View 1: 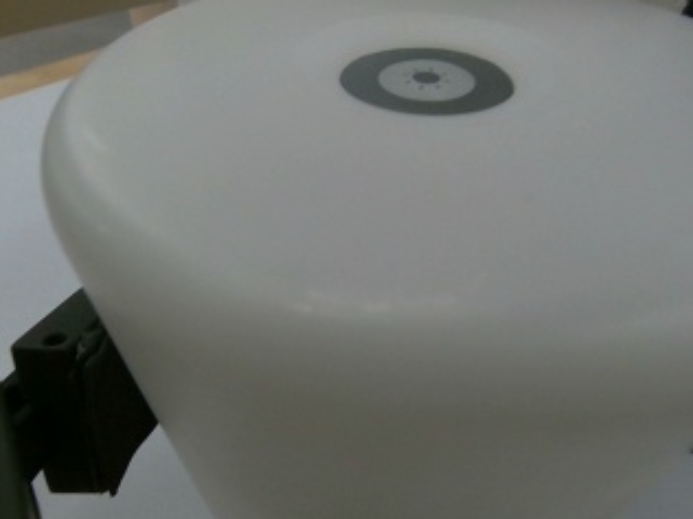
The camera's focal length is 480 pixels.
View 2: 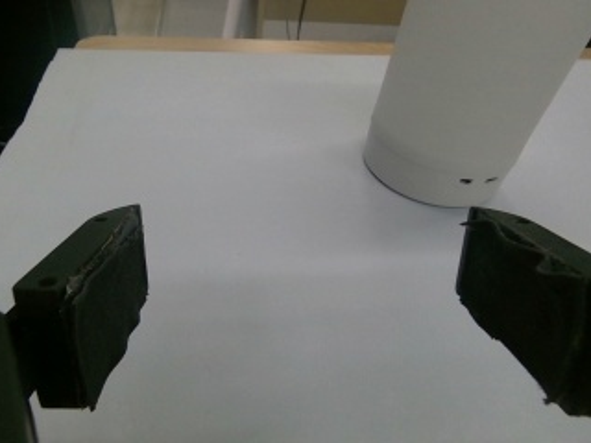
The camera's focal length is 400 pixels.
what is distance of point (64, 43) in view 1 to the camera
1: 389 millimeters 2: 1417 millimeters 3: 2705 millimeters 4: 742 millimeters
2
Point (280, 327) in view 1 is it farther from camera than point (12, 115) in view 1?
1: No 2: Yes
1
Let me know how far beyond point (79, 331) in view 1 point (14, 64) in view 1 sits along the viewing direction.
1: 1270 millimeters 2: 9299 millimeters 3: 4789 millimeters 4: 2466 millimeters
1
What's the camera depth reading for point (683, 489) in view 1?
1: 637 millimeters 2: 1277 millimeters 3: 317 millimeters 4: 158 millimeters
4
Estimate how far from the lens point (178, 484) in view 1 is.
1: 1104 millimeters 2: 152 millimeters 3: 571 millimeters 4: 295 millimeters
2
